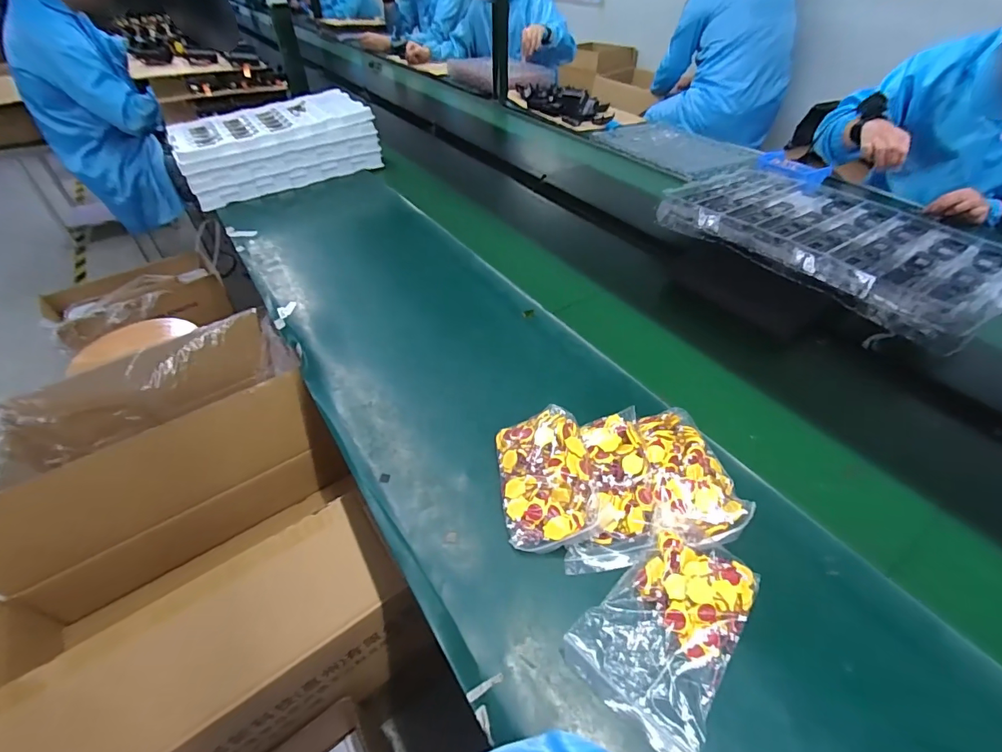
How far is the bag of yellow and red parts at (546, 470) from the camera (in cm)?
46.7
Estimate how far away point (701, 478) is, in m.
0.459
